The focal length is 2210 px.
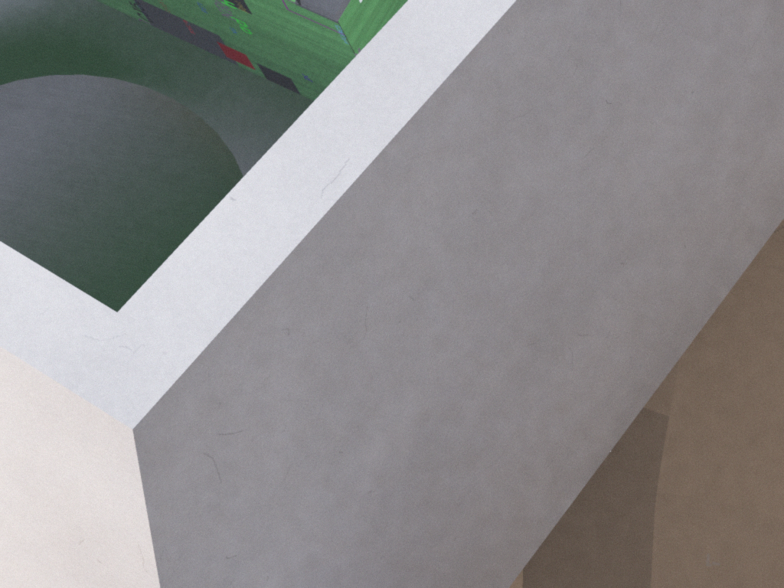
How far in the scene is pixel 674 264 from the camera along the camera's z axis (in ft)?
1.651

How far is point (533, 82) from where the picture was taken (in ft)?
1.173

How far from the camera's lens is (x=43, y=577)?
1.168 feet

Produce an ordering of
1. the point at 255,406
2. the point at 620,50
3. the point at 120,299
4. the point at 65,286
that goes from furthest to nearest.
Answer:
1. the point at 120,299
2. the point at 620,50
3. the point at 255,406
4. the point at 65,286

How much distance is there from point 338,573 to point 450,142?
9.7 centimetres

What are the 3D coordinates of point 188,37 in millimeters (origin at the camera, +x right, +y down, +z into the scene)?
(-44, -55, 475)

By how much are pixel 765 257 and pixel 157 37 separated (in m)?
0.174

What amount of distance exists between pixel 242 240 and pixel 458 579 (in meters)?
0.187

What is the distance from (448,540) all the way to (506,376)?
1.70 inches

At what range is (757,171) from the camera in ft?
1.738

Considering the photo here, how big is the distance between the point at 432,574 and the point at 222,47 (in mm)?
119

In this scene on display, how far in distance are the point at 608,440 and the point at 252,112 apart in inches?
5.27

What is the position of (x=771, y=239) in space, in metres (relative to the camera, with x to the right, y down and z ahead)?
(0.100, -0.014, 0.580)

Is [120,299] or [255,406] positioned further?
[120,299]

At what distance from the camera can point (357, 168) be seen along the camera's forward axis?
1.030ft

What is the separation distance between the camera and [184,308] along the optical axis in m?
0.300

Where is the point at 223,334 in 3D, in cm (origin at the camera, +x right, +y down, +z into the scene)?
(-2.3, 0.6, 29.9)

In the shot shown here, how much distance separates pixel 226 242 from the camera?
0.306m

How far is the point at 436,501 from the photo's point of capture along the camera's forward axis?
431 mm

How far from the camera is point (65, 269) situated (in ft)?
1.852

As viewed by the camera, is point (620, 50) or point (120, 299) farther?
point (120, 299)

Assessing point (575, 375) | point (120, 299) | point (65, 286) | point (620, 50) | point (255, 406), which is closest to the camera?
point (65, 286)
